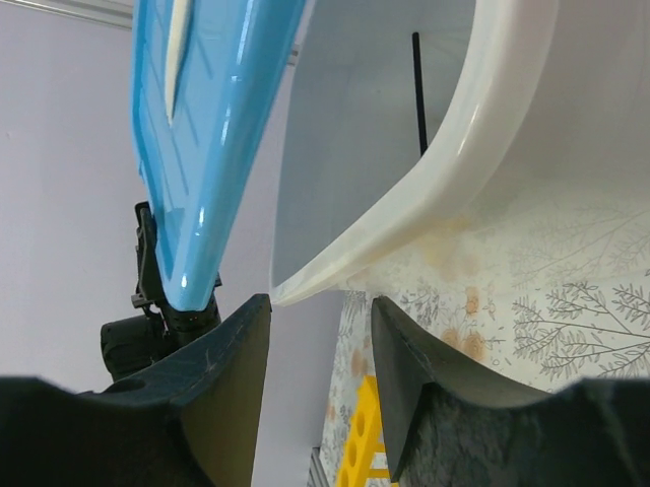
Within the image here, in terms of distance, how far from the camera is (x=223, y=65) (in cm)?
17.9

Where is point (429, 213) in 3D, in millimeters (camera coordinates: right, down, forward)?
(26, -7, 110)

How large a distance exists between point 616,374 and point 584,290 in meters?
0.054

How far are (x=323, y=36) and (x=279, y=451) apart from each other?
29.61 inches

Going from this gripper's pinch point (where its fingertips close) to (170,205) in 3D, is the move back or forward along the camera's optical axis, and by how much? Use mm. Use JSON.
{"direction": "forward", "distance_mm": 158}

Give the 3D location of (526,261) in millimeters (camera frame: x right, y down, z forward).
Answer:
(142, 13, 310)

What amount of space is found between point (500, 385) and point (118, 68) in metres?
0.809

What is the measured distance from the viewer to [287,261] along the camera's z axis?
373 millimetres

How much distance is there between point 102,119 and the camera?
2.367 ft

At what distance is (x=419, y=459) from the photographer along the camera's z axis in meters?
0.074

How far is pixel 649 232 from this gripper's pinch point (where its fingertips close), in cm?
19.5

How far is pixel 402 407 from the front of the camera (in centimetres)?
9.1

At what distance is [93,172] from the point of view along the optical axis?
0.726 m

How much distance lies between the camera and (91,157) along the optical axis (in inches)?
28.48

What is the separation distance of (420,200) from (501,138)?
24mm

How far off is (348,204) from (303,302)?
0.445 m

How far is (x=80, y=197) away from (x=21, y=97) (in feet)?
0.580

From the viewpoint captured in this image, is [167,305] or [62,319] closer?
[167,305]

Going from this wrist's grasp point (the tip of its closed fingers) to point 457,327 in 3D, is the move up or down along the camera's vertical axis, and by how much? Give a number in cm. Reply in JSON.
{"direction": "down", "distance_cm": 5.9}

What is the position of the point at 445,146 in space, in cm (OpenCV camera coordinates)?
(2.7, -2.2, 9.8)

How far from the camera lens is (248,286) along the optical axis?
0.800 meters

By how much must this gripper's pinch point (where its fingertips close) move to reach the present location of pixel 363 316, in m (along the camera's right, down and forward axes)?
(0.060, 0.091, 0.525)

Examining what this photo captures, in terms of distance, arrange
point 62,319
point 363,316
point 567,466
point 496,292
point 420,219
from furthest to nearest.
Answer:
point 62,319, point 363,316, point 496,292, point 420,219, point 567,466

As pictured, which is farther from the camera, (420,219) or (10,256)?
(10,256)

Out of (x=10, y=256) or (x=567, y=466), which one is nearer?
(x=567, y=466)

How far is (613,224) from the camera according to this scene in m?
0.240

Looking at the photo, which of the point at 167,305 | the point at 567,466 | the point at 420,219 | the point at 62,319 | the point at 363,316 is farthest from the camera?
the point at 62,319
